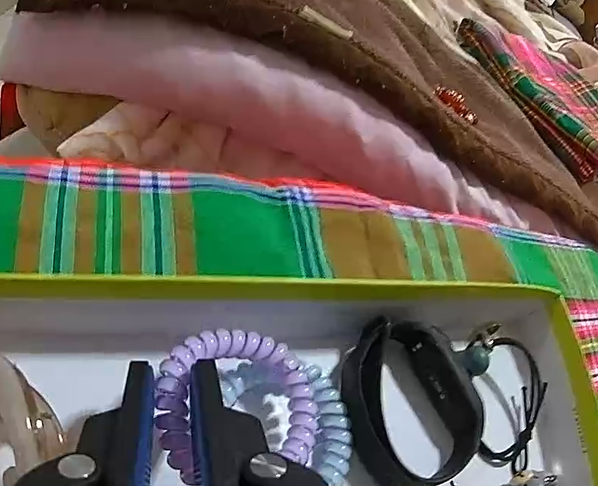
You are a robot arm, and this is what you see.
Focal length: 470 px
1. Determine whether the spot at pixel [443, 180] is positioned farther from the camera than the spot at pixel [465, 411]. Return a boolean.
true
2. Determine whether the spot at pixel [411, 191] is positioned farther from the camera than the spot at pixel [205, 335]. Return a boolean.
true
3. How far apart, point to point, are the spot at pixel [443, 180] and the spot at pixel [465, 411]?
23 cm
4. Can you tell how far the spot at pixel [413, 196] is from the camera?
35 cm
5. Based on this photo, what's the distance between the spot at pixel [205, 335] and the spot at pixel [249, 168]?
22 cm
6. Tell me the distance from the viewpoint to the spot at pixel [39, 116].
32 cm
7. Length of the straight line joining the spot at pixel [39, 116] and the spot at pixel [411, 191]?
30 cm
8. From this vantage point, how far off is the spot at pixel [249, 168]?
34 cm
